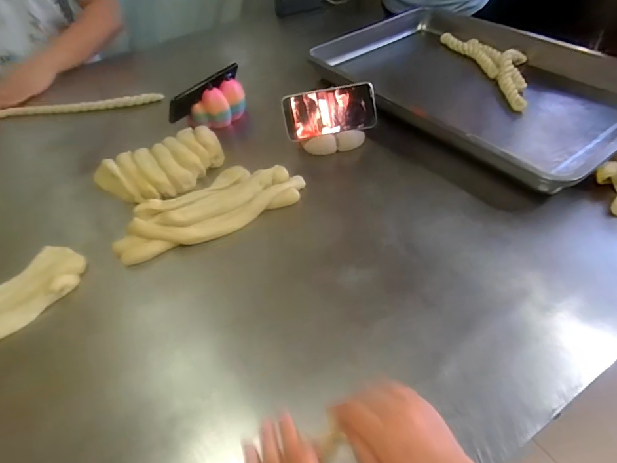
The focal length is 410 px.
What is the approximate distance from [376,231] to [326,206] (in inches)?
3.49

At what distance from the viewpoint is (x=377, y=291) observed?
49.0 cm

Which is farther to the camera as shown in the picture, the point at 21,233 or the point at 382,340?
the point at 21,233

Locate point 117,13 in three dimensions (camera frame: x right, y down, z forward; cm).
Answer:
(-49.6, -56.6, 106.3)

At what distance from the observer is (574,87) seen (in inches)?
31.25

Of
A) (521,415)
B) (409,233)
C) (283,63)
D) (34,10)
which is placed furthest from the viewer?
(283,63)

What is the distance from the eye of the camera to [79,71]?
102.2 centimetres

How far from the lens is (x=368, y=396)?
35.0 centimetres

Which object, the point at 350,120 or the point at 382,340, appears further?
the point at 350,120

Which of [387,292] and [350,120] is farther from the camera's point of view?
[350,120]

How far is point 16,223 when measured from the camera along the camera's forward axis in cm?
63.9

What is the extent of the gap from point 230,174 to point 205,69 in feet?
2.22

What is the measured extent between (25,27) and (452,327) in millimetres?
1148

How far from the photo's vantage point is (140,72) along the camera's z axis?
1.11 m

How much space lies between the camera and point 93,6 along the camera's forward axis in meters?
1.03

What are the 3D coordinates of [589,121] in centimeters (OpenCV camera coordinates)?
(47.8, -18.7, 69.7)

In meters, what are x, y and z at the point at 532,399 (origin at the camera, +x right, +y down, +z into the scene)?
(0.220, 0.164, 0.401)

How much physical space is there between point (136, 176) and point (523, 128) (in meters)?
0.65

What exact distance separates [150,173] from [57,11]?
0.71 metres

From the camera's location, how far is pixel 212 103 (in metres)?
0.75

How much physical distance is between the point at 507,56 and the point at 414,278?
1.974 feet

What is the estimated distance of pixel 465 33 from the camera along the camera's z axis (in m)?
0.96

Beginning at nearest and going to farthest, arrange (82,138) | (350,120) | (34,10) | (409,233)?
(409,233)
(350,120)
(82,138)
(34,10)
